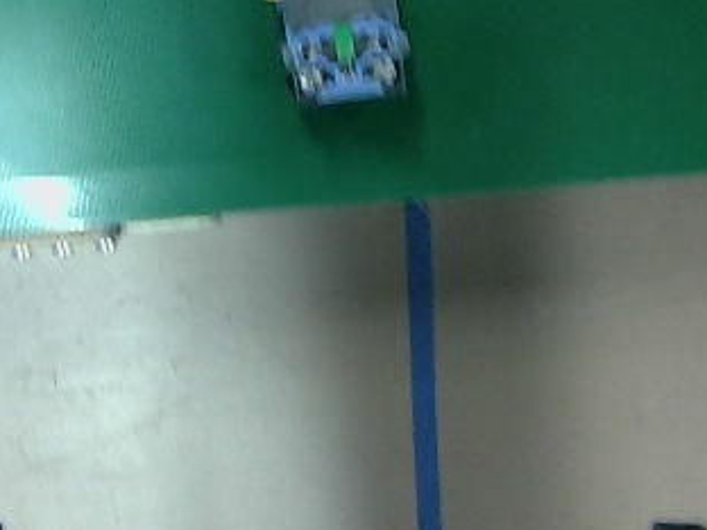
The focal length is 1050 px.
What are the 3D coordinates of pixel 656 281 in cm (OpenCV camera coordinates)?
(12.5, 0.6, 45.3)

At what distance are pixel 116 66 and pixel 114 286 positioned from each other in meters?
0.122

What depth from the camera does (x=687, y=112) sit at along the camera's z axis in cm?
36.1

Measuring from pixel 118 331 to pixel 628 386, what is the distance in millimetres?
217

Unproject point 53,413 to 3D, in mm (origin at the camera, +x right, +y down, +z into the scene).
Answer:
(-128, 63, 446)

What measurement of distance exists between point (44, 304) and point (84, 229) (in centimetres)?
9.3

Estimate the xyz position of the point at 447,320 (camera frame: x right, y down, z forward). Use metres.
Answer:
(0.039, 0.023, 0.450)

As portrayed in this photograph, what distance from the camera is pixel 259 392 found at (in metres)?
0.452

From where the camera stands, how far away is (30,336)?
0.436 meters

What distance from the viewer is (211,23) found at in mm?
337

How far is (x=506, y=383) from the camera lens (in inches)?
18.11

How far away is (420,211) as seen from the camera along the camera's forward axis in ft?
1.427

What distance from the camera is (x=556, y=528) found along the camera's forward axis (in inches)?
18.92

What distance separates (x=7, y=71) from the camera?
0.336 m

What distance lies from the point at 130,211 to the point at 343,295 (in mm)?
120

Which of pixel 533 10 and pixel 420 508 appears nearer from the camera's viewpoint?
pixel 533 10

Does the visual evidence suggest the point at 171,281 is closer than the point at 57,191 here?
No

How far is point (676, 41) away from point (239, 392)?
22.4cm

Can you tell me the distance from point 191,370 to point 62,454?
0.068 m

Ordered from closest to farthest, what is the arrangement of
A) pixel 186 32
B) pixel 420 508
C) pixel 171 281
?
pixel 186 32
pixel 171 281
pixel 420 508

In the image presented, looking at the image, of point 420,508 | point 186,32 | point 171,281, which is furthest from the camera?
point 420,508

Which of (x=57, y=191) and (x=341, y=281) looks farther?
(x=341, y=281)

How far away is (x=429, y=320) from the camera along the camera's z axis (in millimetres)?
449
